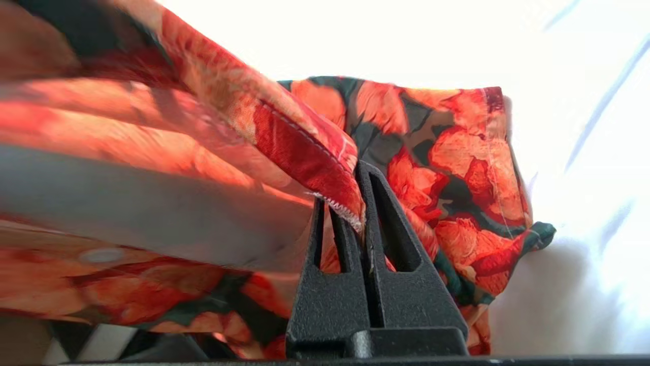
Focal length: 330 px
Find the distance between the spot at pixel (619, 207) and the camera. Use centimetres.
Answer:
25 cm
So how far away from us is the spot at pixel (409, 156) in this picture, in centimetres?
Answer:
31 cm
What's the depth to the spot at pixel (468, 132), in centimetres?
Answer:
29 cm
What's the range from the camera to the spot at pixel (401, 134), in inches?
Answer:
12 in
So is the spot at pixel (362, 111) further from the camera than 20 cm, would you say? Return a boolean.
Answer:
true
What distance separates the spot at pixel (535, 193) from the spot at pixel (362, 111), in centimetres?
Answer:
17 cm
